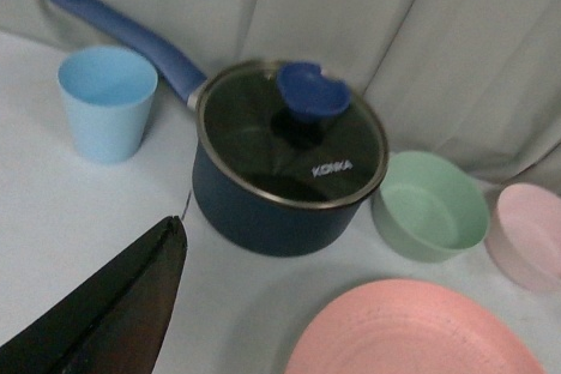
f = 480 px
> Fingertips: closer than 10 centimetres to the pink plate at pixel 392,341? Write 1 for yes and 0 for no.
0
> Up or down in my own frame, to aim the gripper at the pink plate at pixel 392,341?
down
